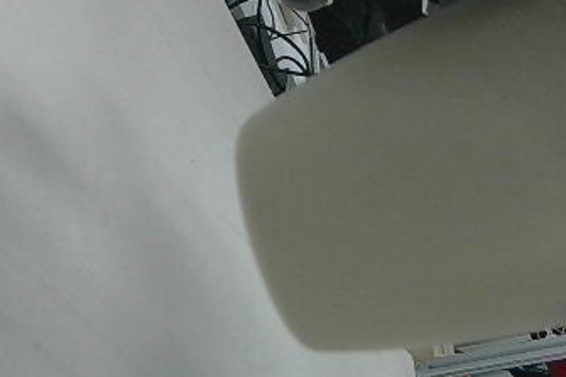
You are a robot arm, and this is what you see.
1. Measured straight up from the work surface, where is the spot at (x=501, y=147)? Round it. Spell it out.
Twenty centimetres
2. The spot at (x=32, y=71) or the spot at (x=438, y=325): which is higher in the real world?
The spot at (x=438, y=325)
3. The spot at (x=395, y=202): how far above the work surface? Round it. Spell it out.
Nineteen centimetres
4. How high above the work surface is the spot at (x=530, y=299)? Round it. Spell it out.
Twenty centimetres
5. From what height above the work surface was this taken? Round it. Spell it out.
Twenty centimetres
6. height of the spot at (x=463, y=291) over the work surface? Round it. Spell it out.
Nineteen centimetres
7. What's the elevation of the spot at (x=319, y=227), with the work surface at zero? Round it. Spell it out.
Seventeen centimetres
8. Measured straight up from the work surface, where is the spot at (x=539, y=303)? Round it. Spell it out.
Twenty centimetres
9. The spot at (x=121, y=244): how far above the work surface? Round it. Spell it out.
Zero centimetres
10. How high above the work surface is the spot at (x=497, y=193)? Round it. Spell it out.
Twenty centimetres
